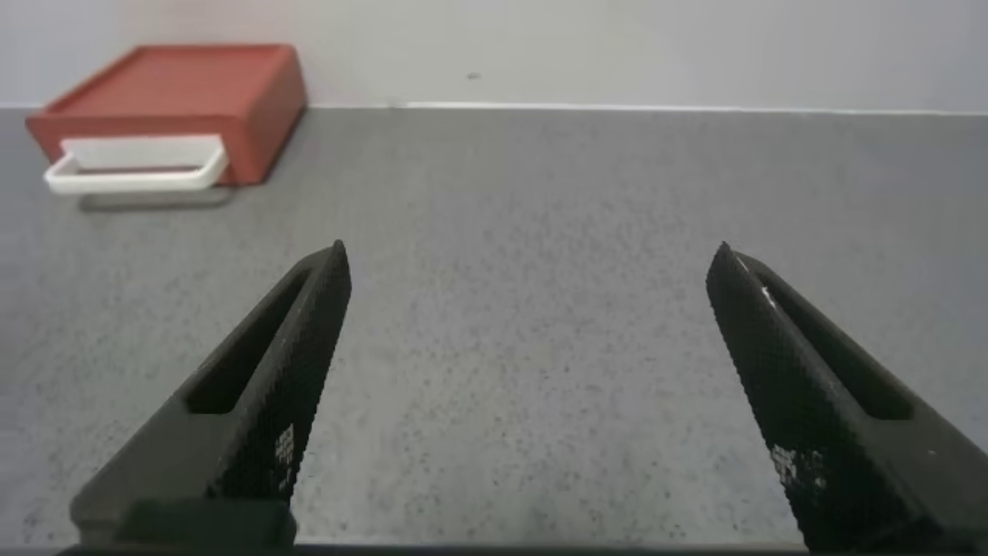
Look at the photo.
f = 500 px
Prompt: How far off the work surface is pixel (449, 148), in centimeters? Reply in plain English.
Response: It's 0.0 cm up.

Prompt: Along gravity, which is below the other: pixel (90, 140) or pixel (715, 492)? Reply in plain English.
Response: It's pixel (715, 492).

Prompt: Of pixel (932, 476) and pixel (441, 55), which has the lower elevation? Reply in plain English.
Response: It's pixel (441, 55).

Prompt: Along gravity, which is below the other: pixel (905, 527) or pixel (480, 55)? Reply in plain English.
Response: Pixel (480, 55) is lower.

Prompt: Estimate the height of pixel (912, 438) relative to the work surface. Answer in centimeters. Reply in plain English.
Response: It's 21.1 cm up.

